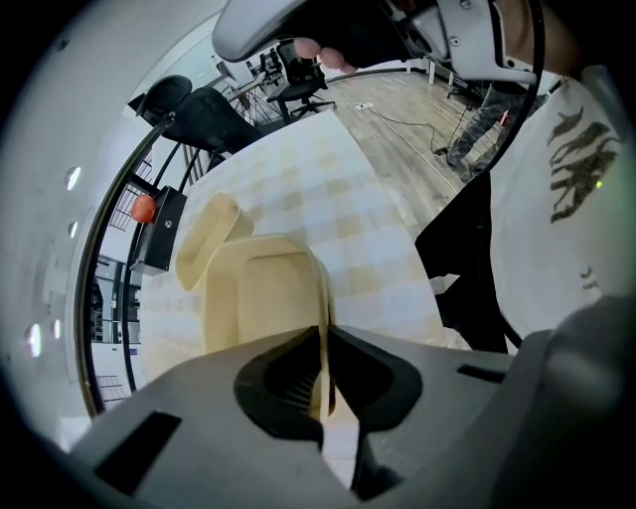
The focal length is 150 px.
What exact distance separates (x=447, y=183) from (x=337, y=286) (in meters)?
1.39

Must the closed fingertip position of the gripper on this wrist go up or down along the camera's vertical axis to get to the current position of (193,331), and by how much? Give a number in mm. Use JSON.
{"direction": "down", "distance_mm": 99}

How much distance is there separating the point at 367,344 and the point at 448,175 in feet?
4.99

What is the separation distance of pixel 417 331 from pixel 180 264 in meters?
0.39

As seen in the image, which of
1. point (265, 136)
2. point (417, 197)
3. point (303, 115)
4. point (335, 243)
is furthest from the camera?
point (303, 115)

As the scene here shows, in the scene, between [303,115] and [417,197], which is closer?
[417,197]

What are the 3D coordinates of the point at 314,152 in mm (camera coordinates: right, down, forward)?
(-11, -197, 263)

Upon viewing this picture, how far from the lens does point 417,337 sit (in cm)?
13.4

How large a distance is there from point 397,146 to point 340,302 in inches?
63.88

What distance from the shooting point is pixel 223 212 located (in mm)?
259

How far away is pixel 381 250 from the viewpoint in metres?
0.17

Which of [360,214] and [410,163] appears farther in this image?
[410,163]

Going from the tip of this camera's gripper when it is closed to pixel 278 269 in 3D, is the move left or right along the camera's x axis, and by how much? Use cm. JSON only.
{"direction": "left", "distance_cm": 5.1}

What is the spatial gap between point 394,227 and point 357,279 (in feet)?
0.27

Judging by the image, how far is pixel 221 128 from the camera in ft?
1.79

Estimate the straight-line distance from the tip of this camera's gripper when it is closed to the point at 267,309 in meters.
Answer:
0.07

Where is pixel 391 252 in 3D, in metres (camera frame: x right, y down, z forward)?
(0.085, -0.001, 0.171)

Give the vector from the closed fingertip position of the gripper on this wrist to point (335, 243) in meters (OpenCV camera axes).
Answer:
(0.012, -0.066, 0.085)

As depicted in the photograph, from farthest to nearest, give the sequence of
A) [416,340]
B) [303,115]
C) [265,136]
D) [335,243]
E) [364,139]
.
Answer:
[303,115], [364,139], [265,136], [335,243], [416,340]

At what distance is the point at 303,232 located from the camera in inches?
8.40

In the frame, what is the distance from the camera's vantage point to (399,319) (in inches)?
5.75

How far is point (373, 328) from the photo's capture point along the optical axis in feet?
0.50

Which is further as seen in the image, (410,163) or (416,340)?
(410,163)

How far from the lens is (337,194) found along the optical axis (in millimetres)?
217

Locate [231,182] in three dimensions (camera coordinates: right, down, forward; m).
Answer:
(-0.216, -0.172, 0.315)

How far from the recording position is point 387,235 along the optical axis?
0.586 ft

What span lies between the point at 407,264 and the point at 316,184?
0.599 feet
